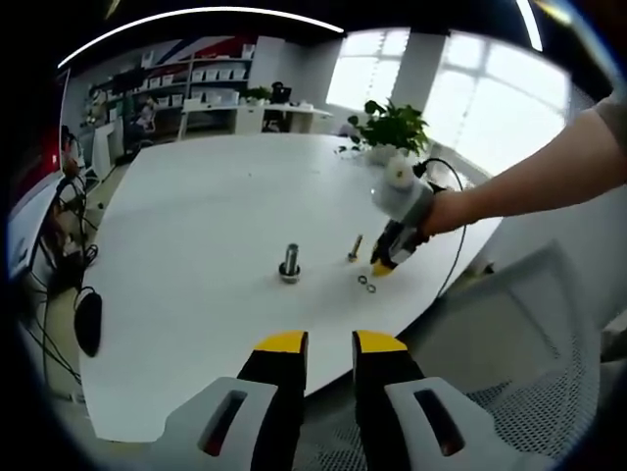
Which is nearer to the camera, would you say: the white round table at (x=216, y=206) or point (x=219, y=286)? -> Point (x=219, y=286)
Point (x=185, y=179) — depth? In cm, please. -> Approx. 52 cm
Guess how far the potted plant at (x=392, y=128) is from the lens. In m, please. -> Approx. 0.85 m
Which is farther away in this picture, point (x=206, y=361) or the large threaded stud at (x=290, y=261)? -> The large threaded stud at (x=290, y=261)
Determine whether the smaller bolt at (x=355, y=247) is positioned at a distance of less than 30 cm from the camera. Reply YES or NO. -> NO
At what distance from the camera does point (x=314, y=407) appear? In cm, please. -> Approx. 20 cm
